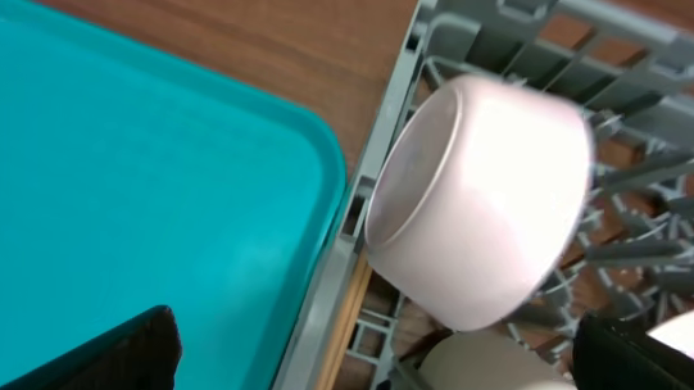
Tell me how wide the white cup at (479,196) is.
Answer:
around 8.2 cm
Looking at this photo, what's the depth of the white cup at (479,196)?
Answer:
around 14.7 cm
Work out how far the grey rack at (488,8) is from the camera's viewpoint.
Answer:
around 23.9 cm
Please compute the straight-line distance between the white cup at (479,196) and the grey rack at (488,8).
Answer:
around 14.2 cm
